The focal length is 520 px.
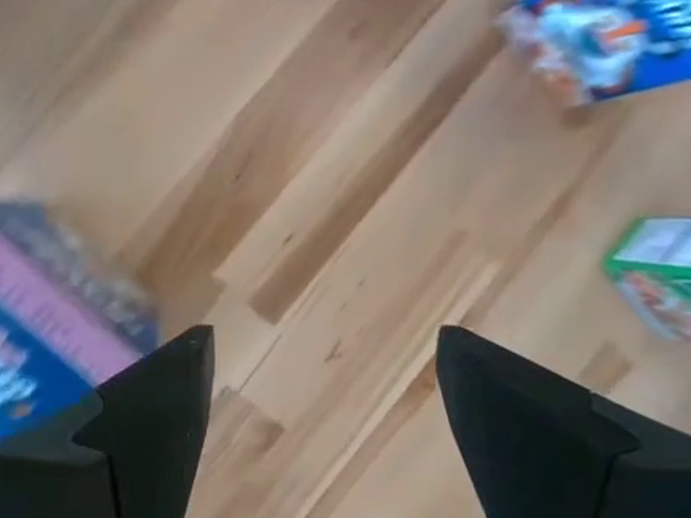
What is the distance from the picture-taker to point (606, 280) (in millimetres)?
352

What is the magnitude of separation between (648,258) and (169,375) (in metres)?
0.32

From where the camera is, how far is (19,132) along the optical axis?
222mm

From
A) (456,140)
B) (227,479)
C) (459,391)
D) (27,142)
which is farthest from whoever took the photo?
(456,140)

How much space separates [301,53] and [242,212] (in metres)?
0.09

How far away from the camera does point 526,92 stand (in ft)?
1.04

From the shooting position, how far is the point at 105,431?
5.8 cm

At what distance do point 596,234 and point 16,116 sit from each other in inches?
13.29

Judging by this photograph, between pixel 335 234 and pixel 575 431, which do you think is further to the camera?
pixel 335 234

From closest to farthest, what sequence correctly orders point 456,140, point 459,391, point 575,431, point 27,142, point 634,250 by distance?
point 575,431, point 459,391, point 27,142, point 456,140, point 634,250

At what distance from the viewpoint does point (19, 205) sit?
0.21 meters

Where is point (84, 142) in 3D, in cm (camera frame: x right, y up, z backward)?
(-12.4, 5.6, -23.3)

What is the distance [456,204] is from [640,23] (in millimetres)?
118

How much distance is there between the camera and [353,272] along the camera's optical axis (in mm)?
289

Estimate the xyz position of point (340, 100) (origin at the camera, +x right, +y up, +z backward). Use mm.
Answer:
(-3, 84, -276)

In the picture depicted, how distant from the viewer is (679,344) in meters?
0.38

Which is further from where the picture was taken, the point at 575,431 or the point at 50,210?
the point at 50,210

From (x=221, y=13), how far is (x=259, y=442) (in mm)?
225

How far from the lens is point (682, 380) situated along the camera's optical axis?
0.38m

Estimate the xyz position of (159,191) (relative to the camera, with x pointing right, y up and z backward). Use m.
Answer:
(-0.092, 0.034, -0.247)

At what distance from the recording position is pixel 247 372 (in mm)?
272

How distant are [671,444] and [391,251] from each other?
0.759 feet

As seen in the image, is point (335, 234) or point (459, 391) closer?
point (459, 391)
